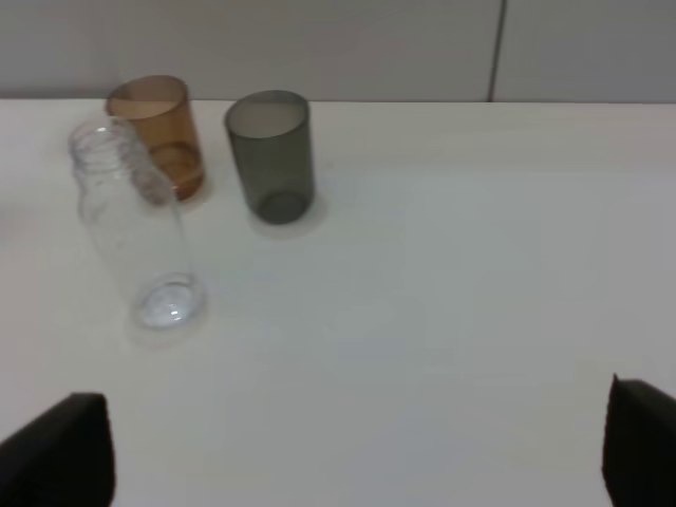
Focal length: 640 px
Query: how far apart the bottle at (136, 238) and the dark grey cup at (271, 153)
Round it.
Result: 0.13 m
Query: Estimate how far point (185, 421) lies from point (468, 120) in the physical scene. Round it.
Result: 0.40 m
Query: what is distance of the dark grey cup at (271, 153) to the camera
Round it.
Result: 0.50 m
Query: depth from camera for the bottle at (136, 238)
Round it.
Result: 0.41 m
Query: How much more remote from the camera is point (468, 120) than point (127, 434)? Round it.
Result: 0.23 m
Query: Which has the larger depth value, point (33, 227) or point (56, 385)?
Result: point (33, 227)
